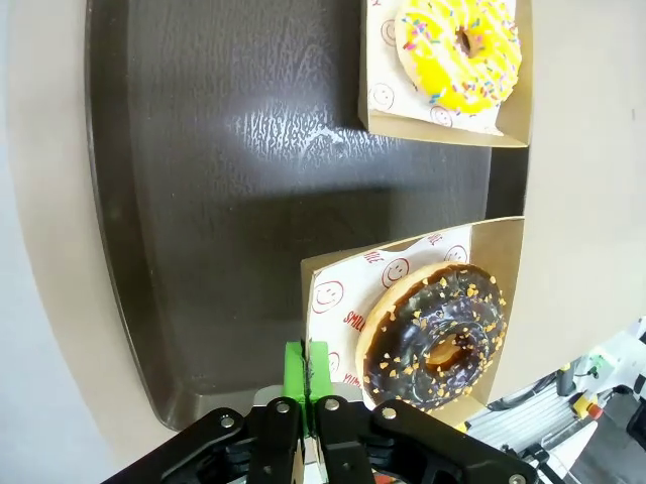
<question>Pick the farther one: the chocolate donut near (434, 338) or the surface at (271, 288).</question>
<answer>surface at (271, 288)</answer>
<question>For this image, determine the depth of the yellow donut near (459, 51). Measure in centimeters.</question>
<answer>18.1</answer>
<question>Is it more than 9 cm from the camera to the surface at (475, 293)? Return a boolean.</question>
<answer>true</answer>
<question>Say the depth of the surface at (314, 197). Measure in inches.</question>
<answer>9.1</answer>
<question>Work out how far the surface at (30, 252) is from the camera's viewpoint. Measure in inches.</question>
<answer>7.3</answer>
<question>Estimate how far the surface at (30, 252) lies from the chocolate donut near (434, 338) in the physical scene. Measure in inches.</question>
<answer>9.6</answer>
